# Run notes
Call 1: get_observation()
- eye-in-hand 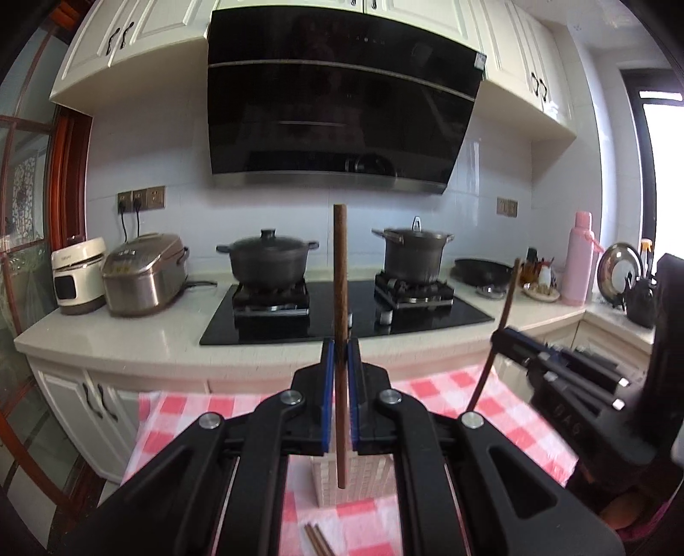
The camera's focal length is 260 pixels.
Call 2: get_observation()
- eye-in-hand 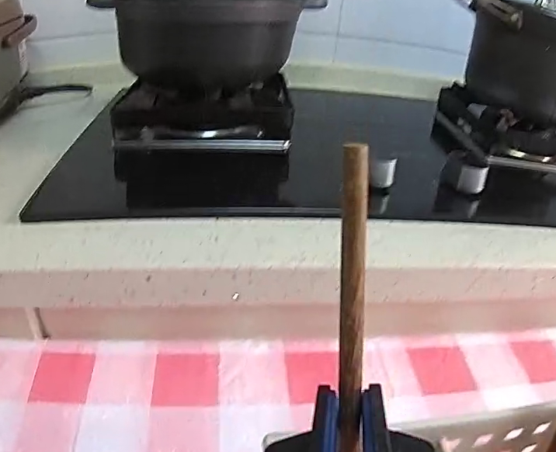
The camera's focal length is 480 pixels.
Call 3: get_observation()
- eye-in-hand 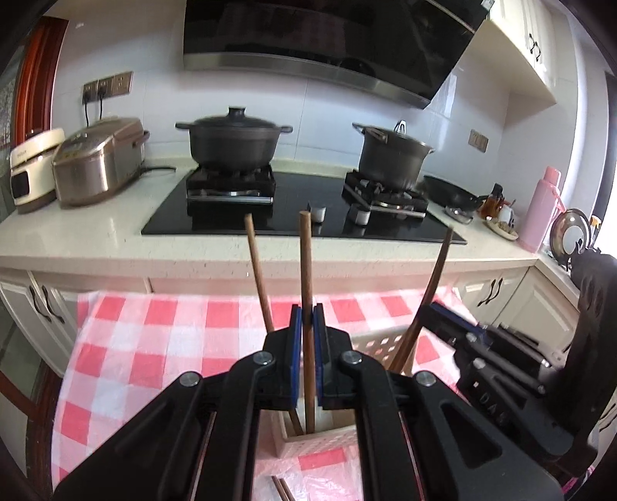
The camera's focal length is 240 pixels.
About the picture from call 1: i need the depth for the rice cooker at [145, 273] The depth of the rice cooker at [145, 273] is 58.8 cm.
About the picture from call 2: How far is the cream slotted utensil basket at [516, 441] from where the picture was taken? From the lens, the cream slotted utensil basket at [516, 441] is about 18.8 cm away.
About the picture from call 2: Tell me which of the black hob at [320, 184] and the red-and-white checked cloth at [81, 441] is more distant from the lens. Given the black hob at [320, 184] and the red-and-white checked cloth at [81, 441], the farther one from the lens is the black hob.
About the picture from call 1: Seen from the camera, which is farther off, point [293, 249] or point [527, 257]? Measured from the camera, the farther of point [293, 249] and point [527, 257] is point [527, 257].
